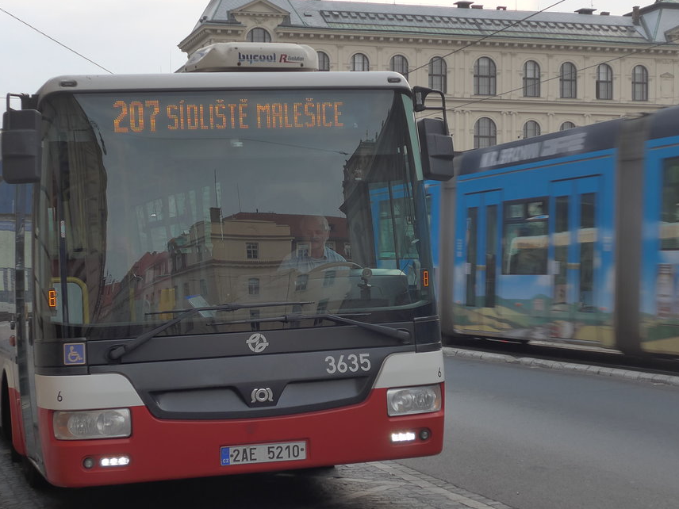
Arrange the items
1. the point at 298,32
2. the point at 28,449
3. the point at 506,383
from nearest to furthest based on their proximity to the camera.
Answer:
the point at 28,449 < the point at 506,383 < the point at 298,32

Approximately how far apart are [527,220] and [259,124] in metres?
11.3

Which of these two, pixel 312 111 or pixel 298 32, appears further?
pixel 298 32

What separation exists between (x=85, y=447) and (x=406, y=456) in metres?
1.83

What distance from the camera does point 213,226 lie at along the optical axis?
672cm

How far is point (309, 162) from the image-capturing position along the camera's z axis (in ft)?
22.7

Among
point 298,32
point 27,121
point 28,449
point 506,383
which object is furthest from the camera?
point 298,32

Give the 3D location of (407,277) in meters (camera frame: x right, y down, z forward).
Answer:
(0.39, 0.13, 7.06)

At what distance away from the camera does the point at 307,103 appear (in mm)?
7083

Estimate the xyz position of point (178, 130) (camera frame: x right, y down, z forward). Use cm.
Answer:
(-91, -70, 685)

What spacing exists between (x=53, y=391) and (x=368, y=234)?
1947 mm

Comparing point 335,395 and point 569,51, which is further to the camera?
point 569,51

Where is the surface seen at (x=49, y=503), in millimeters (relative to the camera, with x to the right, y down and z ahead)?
(-1935, 1660, 8070)

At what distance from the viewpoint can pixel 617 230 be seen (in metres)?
15.5

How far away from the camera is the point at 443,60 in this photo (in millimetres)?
76333

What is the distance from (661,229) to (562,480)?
23.1 ft

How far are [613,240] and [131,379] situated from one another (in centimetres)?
1024

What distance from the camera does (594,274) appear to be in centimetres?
1613

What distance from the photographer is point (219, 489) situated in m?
8.26

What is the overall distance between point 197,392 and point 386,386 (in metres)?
1.08

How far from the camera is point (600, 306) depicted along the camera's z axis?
16024 mm

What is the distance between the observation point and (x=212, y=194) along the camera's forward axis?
6.76m

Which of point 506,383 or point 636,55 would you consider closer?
point 506,383
